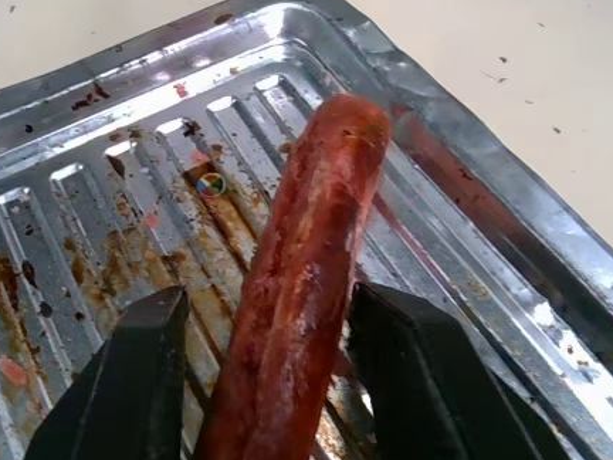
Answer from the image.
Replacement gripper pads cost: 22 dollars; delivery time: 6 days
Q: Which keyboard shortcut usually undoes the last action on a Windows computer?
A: Ctrl+Z
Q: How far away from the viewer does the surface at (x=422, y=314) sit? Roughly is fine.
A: Depth: 3 inches.
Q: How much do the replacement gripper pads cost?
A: The replacement gripper pads cost 22 dollars.
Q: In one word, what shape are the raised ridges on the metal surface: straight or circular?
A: Straight
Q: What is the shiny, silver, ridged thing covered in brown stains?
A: A metal tray
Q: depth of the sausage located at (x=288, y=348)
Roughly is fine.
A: 3 inches, roughly.
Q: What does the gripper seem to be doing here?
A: Picking up a sausage
